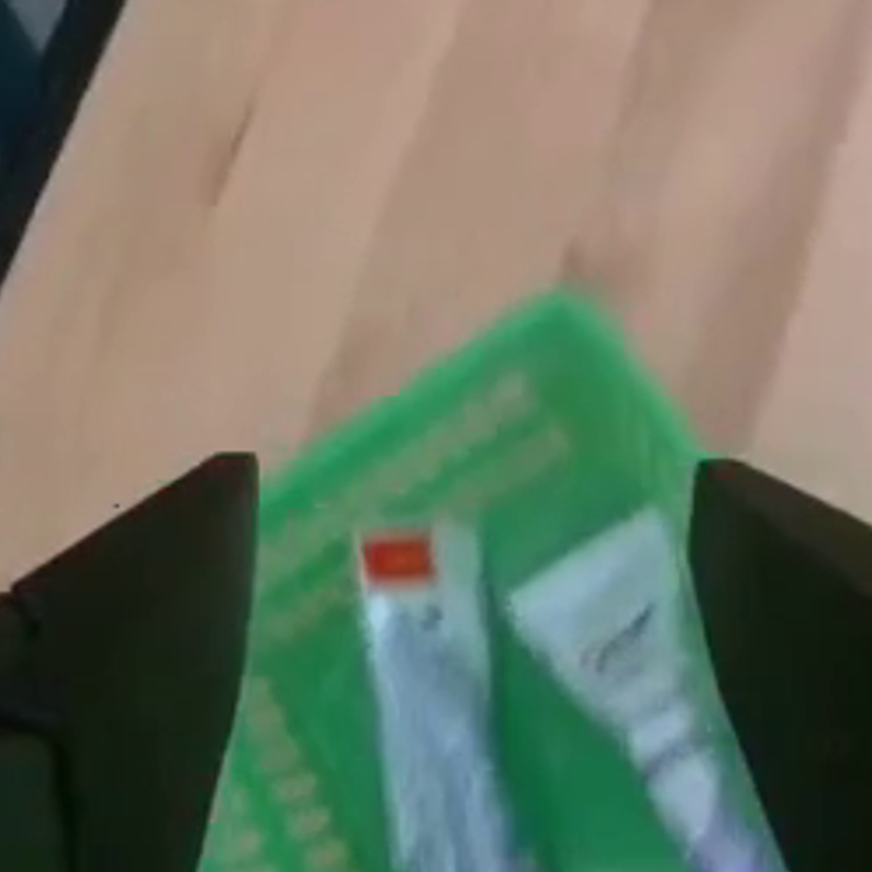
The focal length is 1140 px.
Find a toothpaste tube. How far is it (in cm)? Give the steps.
Location: (457, 856)
Edges: (378, 742), (492, 722)
Size in pixels = sqrt((492 - 378)^2 + (742 - 722)^2) = 116 px
True size ≈ 2.2 cm
Distance = focal length * true size / size in pixels = 1140 * 2.2 / 116 = 21.6 cm
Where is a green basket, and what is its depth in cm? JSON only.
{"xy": [527, 443], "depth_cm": 22.2}
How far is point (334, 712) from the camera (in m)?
0.240
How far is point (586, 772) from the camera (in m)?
0.217
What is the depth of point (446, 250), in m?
0.267
